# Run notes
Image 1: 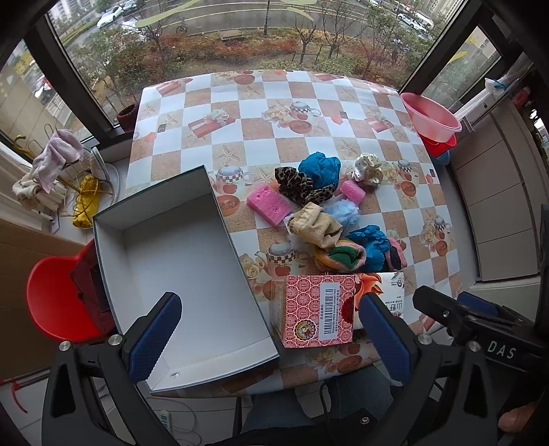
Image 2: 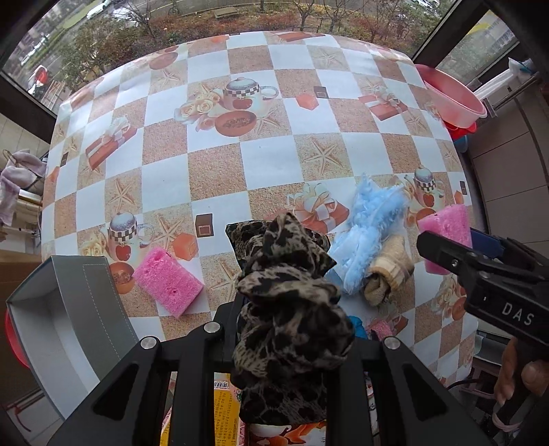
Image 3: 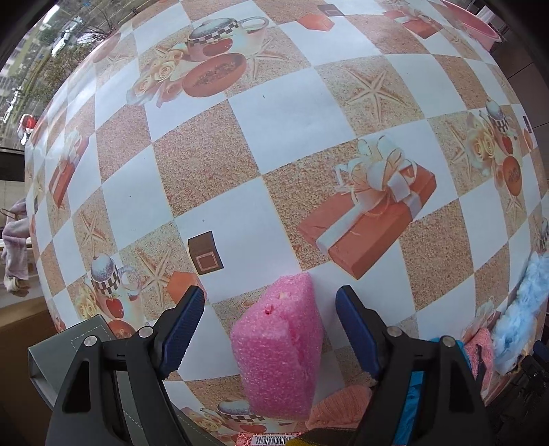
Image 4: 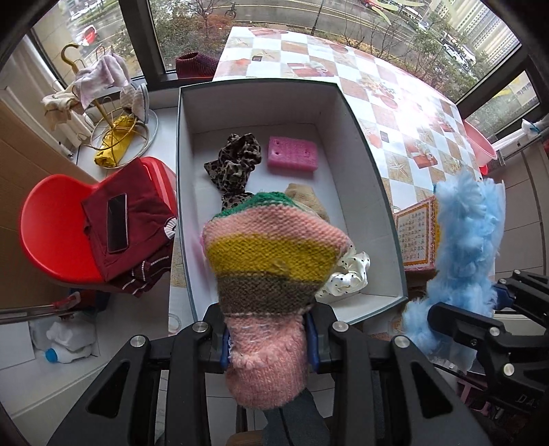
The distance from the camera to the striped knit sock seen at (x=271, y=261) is 7.1 centimetres.
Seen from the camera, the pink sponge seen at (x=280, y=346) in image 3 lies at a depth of 7.1 centimetres.
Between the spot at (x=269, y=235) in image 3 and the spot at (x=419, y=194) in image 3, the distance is 10.3 centimetres.
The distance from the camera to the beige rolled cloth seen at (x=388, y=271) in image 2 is 17.3 centimetres.
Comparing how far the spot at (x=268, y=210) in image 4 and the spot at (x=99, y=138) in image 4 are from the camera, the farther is the spot at (x=99, y=138) in image 4.
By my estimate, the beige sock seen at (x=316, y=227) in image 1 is 27.8 centimetres from the camera.
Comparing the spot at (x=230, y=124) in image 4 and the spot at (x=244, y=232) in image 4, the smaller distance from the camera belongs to the spot at (x=244, y=232) in image 4.
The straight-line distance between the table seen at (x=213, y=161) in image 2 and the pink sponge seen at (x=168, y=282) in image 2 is 14.3 centimetres.
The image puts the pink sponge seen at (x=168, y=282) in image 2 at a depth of 19.6 centimetres.
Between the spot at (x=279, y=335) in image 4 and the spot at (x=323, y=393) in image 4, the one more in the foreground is the spot at (x=279, y=335) in image 4.
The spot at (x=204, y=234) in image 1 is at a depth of 35.2 centimetres.
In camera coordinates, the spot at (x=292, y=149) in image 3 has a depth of 11.9 centimetres.
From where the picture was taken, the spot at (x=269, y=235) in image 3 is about 12.5 centimetres away.
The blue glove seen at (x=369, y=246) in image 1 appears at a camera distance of 31.9 centimetres.
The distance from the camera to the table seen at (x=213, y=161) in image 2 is 23.0 centimetres.
